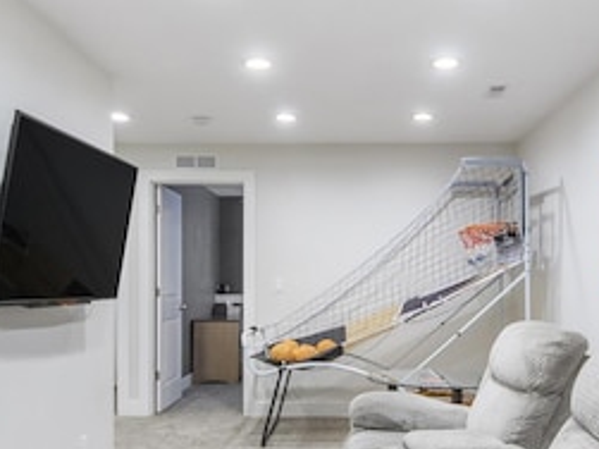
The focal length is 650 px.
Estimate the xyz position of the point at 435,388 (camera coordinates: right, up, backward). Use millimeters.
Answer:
(922, -1100, -4232)

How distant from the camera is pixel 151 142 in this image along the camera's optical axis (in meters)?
5.66

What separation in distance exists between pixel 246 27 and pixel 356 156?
102 inches

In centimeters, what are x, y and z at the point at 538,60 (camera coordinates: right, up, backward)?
(131, 88, -353)

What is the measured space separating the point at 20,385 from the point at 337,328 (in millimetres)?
2700

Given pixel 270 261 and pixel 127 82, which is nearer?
pixel 127 82

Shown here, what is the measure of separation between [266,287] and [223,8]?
3018 millimetres

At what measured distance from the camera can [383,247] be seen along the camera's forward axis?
5455 mm

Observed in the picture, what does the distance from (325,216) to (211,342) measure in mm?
2292

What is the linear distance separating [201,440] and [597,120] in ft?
11.1

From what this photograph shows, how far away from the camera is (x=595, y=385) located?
6.13 feet

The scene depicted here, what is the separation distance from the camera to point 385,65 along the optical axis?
3637mm

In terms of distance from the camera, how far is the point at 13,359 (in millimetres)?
2765

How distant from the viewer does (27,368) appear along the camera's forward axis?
2.87 meters

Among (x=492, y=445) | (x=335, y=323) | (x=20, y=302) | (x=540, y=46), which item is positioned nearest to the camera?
(x=492, y=445)

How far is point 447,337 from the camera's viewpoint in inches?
215

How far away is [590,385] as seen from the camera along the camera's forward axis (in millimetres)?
1900

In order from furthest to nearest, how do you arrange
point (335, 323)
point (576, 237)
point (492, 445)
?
1. point (335, 323)
2. point (576, 237)
3. point (492, 445)

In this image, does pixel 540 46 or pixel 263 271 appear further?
pixel 263 271

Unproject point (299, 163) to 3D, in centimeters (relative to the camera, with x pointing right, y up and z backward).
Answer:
(3, 50, -564)

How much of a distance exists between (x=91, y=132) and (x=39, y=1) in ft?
2.72

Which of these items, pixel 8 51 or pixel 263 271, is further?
pixel 263 271

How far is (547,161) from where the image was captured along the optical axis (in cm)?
464
